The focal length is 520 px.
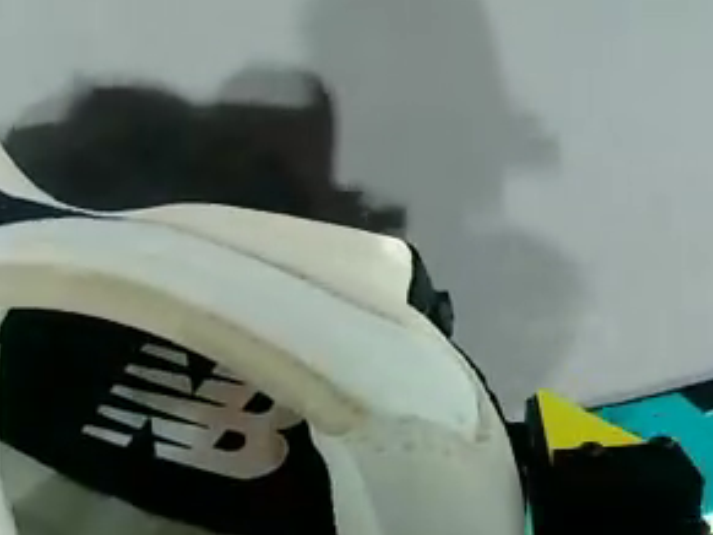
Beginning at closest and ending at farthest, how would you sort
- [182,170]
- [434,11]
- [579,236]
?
[434,11], [182,170], [579,236]

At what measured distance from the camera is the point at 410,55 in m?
0.279

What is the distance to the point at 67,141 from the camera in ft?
0.931

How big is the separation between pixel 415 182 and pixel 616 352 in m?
0.194

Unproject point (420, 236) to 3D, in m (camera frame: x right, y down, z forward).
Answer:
(0.038, -0.018, 0.310)

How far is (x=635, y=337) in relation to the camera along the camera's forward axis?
1.112 feet

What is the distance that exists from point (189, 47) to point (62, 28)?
0.307ft

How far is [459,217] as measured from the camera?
0.307 m

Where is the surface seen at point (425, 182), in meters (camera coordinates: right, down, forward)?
(0.040, -0.050, 0.300)

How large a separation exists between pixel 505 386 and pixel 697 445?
142mm

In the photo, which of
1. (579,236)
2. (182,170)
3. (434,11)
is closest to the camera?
(434,11)

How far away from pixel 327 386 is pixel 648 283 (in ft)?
1.069

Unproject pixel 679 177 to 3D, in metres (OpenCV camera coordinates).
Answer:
(0.222, -0.060, 0.305)

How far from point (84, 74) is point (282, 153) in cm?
13.9

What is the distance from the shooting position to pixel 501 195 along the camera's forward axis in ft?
0.999

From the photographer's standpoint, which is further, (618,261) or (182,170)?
(618,261)

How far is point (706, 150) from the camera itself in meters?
0.300

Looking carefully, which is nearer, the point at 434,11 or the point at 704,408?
the point at 434,11

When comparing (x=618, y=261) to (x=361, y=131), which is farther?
(x=618, y=261)

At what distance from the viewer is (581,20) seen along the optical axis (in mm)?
274

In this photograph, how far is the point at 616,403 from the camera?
35.5 cm

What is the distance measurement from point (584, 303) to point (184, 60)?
0.298 m

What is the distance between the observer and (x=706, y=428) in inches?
11.62
